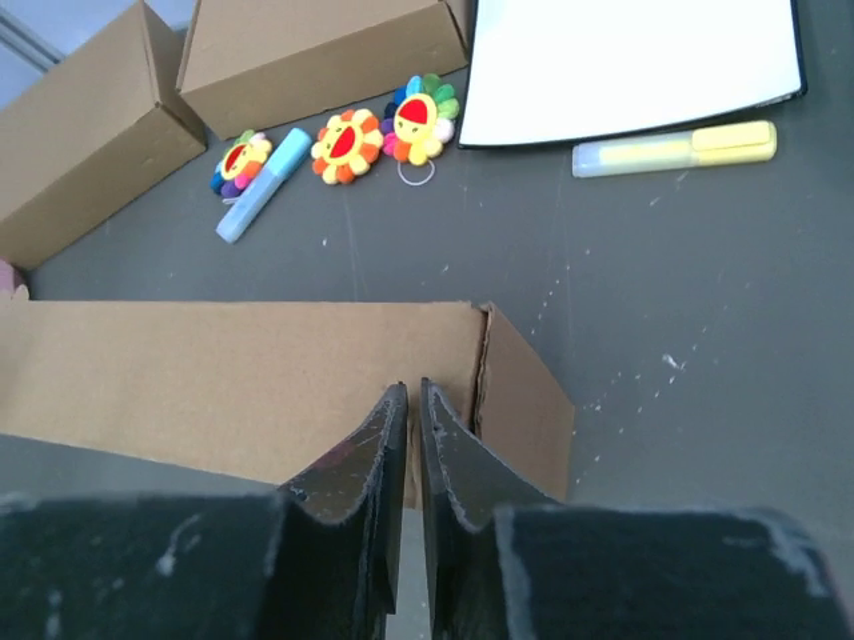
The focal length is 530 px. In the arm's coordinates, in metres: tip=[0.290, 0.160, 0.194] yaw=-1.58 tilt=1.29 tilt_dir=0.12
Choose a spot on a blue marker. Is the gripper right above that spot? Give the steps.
Blue marker: at (291, 152)
Where the gripper would land: (541, 470)
Error right in the image ≈ -0.190 m
Error up in the image ≈ 0.273 m
Image right, in the arm's axes = (cos(yaw), sin(yaw)) = (cos(-1.58), sin(-1.58)) = (-0.009, -1.000)
Image up, in the arm's axes = (-sin(yaw), cos(yaw)) = (1.000, -0.009)
Move = error right × image right + error up × image up = -0.190 × (-0.009, -1.000) + 0.273 × (1.000, -0.009) = (0.275, 0.188) m
Goal = tip + move = (0.290, 0.160) + (0.275, 0.188) = (0.565, 0.348) m
Distance to move = √(0.275² + 0.188²) = 0.333 m
Lined up (within 0.02 m)? 0.333 ≥ 0.02, so no
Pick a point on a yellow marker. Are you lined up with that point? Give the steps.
Yellow marker: at (749, 140)
Where the gripper would land: (541, 470)
Error right in the image ≈ 0.141 m
Error up in the image ≈ 0.179 m
Image right, in the arm's axes = (cos(yaw), sin(yaw)) = (cos(-1.58), sin(-1.58)) = (-0.009, -1.000)
Image up, in the arm's axes = (-sin(yaw), cos(yaw)) = (1.000, -0.009)
Move = error right × image right + error up × image up = 0.141 × (-0.009, -1.000) + 0.179 × (1.000, -0.009) = (0.178, -0.143) m
Goal = tip + move = (0.290, 0.160) + (0.178, -0.143) = (0.468, 0.017) m
Distance to move = √(0.178² + (-0.143)²) = 0.228 m
Lined up (within 0.02 m)? 0.228 ≥ 0.02, so no
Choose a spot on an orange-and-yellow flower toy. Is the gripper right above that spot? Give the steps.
Orange-and-yellow flower toy: at (344, 150)
Where the gripper would land: (541, 470)
Error right in the image ≈ -0.134 m
Error up in the image ≈ 0.257 m
Image right, in the arm's axes = (cos(yaw), sin(yaw)) = (cos(-1.58), sin(-1.58)) = (-0.009, -1.000)
Image up, in the arm's axes = (-sin(yaw), cos(yaw)) = (1.000, -0.009)
Move = error right × image right + error up × image up = -0.134 × (-0.009, -1.000) + 0.257 × (1.000, -0.009) = (0.258, 0.132) m
Goal = tip + move = (0.290, 0.160) + (0.258, 0.132) = (0.548, 0.292) m
Distance to move = √(0.258² + 0.132²) = 0.290 m
Lined up (within 0.02 m)? 0.290 ≥ 0.02, so no
